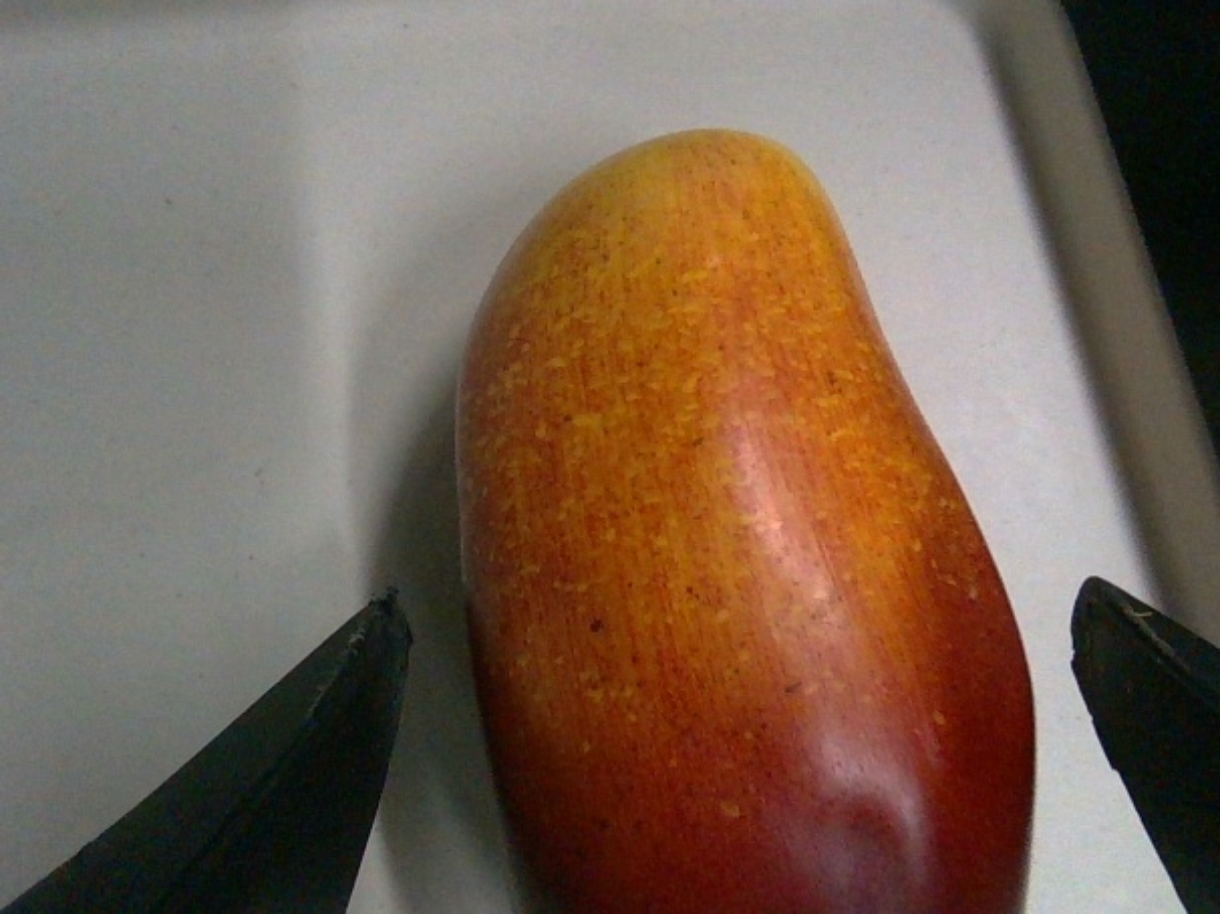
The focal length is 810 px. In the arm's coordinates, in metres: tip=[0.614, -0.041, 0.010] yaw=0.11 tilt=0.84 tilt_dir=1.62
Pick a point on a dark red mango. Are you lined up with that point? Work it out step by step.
Dark red mango: pixel (735, 554)
Going straight down, the gripper lands at: (731, 632)
Error right in the picture ≈ -0.004 m
Error up in the picture ≈ 0.004 m
Picture right, in the arm's axes = (cos(yaw), sin(yaw)) = (cos(0.11), sin(0.11)) = (0.994, 0.110)
Picture up, in the arm's axes = (-sin(yaw), cos(yaw)) = (-0.110, 0.994)
Move = error right × picture right + error up × picture up = -0.004 × (0.994, 0.110) + 0.004 × (-0.110, 0.994) = (-0.004, 0.004) m
Target = tip + move = (0.614, -0.041) + (-0.004, 0.004) = (0.610, -0.037) m
Distance to move = √((-0.004)² + 0.004²) = 0.006 m
Lined up (within 0.02 m)? 0.006 < 0.02, so yes
